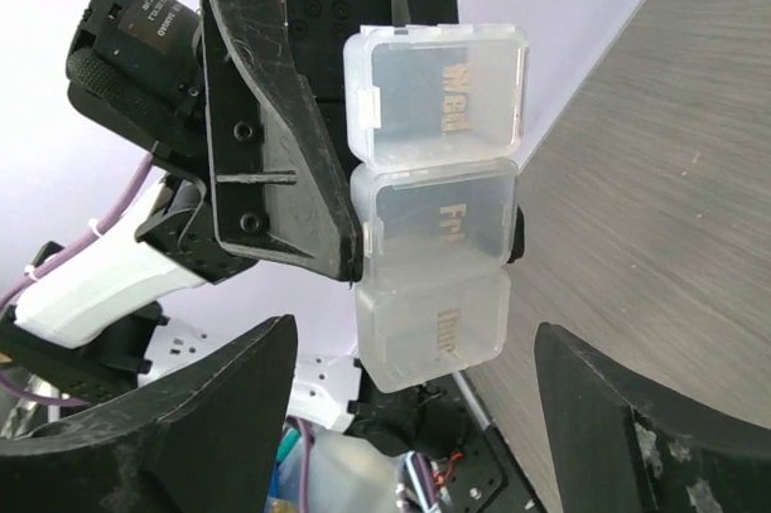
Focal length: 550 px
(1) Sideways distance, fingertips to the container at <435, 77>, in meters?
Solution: Right 0.006 m
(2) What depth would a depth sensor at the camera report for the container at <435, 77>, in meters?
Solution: Approximately 0.109 m
